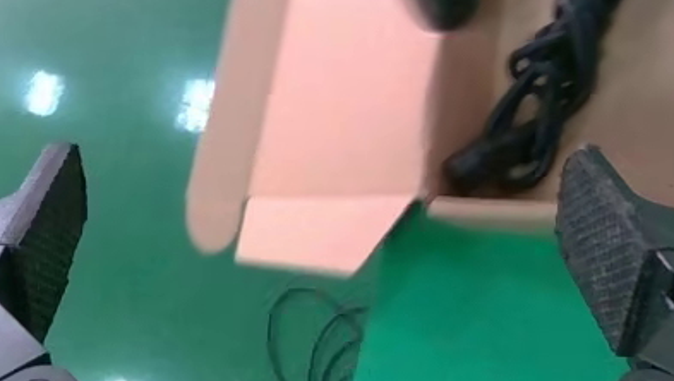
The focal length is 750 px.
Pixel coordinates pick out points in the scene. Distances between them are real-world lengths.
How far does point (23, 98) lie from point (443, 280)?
1.888 meters

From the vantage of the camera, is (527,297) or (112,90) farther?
(112,90)

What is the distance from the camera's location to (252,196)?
1.606 feet

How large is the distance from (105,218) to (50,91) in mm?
477

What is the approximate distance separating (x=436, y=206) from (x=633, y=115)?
0.107 metres

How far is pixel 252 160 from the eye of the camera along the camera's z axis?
1.635ft

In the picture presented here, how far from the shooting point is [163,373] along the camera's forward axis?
4.962 ft

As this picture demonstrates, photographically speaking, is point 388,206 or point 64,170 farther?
point 388,206

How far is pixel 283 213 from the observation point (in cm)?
46.3

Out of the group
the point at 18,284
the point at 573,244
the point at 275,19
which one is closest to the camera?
the point at 18,284

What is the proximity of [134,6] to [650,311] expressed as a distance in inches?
75.40

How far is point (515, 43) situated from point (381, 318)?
0.563 feet

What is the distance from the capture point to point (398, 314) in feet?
1.393

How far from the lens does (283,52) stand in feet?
1.649

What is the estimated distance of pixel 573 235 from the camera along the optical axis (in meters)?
0.158

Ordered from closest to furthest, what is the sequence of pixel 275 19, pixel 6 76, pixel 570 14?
pixel 570 14 → pixel 275 19 → pixel 6 76

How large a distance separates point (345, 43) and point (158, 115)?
133.8 cm

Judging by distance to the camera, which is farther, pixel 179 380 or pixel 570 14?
pixel 179 380

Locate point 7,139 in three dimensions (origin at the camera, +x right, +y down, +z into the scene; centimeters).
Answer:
(-92.1, -14.1, 201.1)

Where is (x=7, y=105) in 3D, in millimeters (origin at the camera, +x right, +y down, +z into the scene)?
(-943, -242, 2052)

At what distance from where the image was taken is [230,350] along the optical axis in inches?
56.80

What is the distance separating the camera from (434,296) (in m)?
0.416

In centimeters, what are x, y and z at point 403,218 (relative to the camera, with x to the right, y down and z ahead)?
(3.7, 1.5, 43.5)
